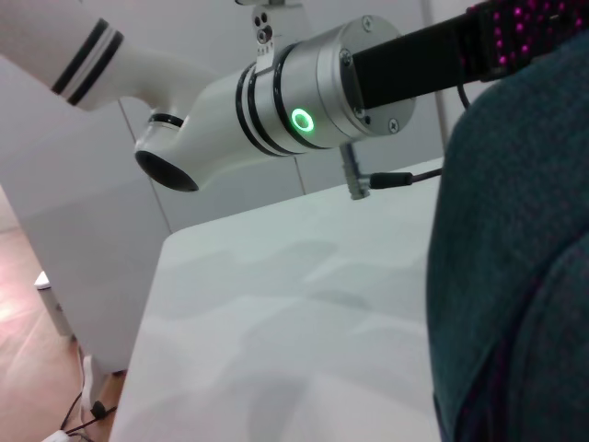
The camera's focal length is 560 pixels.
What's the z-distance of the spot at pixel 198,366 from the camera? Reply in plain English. The spot at pixel 198,366 sits 39.9 centimeters from the camera.
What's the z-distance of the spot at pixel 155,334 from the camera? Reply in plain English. The spot at pixel 155,334 sits 45.6 centimeters from the camera.
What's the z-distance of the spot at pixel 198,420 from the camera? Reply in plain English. The spot at pixel 198,420 sits 34.1 centimeters from the camera.
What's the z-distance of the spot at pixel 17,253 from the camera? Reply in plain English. The spot at pixel 17,253 sits 275.2 centimeters from the camera.
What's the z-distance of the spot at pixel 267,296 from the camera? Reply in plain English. The spot at pixel 267,296 sits 47.4 centimeters from the camera.
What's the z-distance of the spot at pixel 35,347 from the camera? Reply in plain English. The spot at pixel 35,347 sits 190.3 centimeters from the camera.
